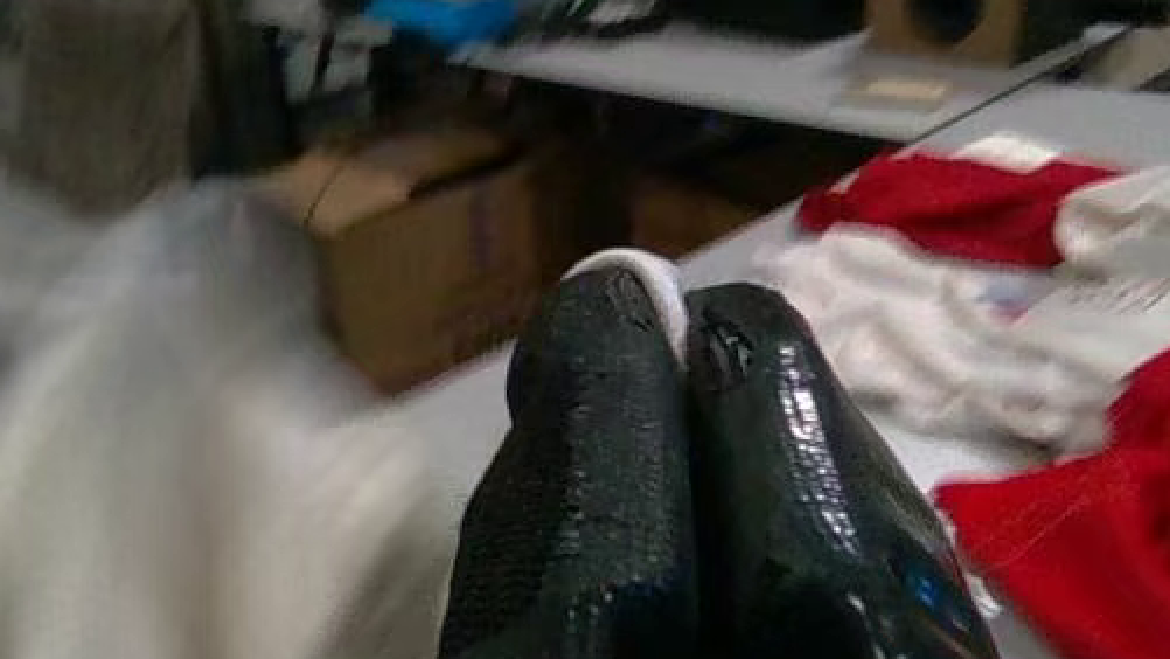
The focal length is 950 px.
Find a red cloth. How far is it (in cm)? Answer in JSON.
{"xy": [960, 206], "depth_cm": 76.3}
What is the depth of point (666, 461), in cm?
6.5
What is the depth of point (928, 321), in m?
0.610
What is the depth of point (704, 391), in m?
0.074
